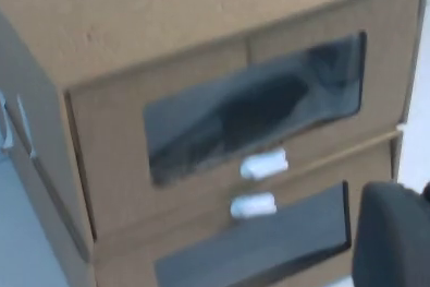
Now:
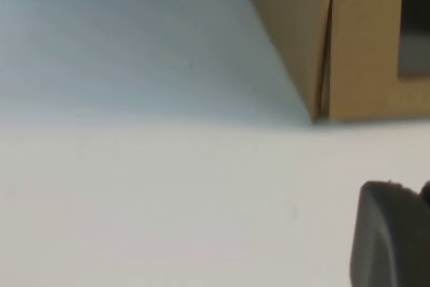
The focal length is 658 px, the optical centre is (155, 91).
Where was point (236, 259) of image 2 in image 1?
out of view
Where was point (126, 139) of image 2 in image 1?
out of view
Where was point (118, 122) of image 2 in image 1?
out of view
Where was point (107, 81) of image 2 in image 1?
out of view
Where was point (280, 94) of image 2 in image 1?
out of view
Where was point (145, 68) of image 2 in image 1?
out of view
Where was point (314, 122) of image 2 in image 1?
out of view
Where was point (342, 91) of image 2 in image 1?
out of view
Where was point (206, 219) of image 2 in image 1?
out of view
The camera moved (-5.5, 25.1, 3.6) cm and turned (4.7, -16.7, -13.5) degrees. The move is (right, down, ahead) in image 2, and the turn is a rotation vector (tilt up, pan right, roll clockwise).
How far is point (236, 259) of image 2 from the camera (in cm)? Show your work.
Match in image 1: out of view, so can't triangulate
Depth by eye ≈ 27.8 cm
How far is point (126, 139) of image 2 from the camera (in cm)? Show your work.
Match in image 1: out of view, so can't triangulate
Depth by eye ≈ 36.4 cm
